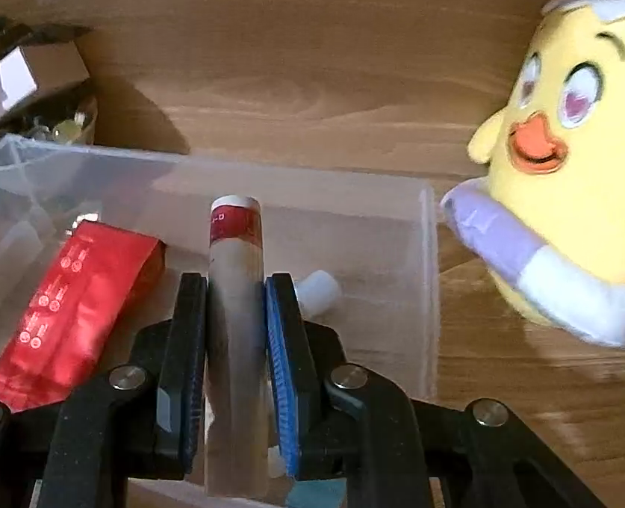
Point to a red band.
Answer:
[236,222]

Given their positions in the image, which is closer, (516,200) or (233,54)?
(516,200)

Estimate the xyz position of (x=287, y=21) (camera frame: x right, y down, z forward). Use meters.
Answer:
(-0.013, -0.152, 0.276)

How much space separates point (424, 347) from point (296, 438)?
0.091m

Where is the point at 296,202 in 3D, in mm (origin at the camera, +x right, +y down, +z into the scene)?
(-8, -27, 236)

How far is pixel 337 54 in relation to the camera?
288 mm

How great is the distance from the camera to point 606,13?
0.158 m

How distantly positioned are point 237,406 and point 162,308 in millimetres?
162

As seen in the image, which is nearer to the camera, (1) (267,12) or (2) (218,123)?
(1) (267,12)

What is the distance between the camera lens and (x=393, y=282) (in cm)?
26.6

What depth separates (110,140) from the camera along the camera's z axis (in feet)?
1.168

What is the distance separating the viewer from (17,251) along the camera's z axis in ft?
0.849

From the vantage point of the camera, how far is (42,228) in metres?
0.277

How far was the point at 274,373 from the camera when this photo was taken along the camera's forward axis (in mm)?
93

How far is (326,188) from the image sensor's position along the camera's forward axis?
227mm

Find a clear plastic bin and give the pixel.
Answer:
(426, 300)

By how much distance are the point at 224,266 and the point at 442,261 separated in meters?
0.196

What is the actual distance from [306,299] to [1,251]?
19.4 centimetres

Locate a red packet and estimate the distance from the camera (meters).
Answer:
[75,308], 0.223 meters

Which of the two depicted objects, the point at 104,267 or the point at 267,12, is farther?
the point at 267,12
